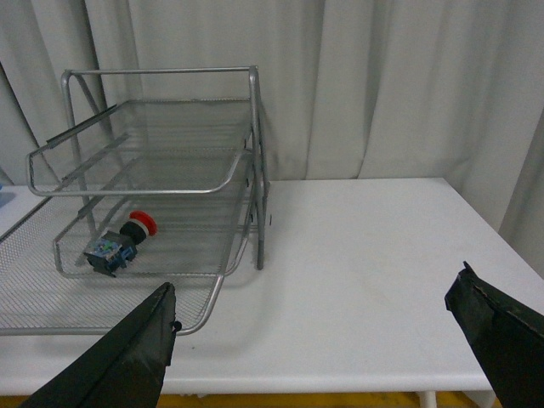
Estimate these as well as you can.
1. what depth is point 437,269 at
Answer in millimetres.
roughly 491 millimetres
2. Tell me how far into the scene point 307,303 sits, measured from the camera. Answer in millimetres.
roughly 442 millimetres
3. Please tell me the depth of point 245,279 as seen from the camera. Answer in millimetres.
roughly 481 millimetres
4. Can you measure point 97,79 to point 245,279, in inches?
roughly 17.9 inches
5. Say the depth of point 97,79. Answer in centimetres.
roughly 60.9 centimetres
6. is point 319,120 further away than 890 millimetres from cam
nope
